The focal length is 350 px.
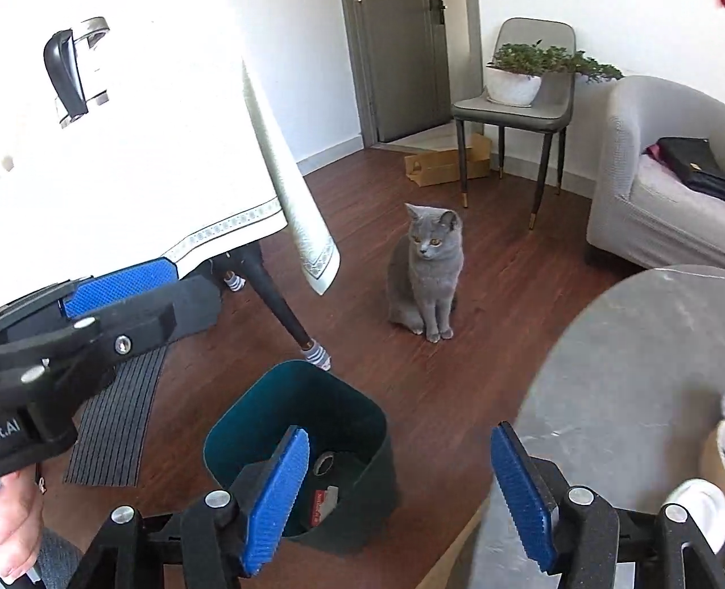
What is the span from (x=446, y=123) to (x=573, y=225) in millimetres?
1759

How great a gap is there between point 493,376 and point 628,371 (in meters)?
0.638

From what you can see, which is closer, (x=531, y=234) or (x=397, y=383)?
(x=397, y=383)

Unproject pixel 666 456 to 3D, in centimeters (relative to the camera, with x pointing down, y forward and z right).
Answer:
(7.5, 10.8, 14.8)

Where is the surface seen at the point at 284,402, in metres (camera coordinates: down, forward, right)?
(0.174, 0.546, -0.131)

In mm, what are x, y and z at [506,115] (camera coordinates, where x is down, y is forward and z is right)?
(-628, 1011, 467)

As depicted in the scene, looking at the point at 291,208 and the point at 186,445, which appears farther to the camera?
the point at 186,445

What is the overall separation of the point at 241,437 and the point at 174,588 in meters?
0.449

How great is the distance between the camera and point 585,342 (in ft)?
0.565

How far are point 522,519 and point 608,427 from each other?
98 mm

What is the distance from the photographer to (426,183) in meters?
1.584

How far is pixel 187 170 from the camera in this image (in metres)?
0.410

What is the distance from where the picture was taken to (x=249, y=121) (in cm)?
42.5

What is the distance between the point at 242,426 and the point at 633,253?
3.525ft

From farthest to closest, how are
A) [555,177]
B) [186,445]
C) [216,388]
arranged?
[555,177] > [216,388] > [186,445]

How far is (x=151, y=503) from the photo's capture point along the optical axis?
2.055 feet

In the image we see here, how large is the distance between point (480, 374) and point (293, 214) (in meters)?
0.542

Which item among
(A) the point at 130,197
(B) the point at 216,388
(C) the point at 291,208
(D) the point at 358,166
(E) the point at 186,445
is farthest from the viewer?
(D) the point at 358,166

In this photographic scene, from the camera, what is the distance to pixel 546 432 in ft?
0.452

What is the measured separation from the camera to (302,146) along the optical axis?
193.2 cm

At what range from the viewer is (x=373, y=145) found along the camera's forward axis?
2222mm

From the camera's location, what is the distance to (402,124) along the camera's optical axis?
7.470 feet

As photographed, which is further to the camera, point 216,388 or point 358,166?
point 358,166
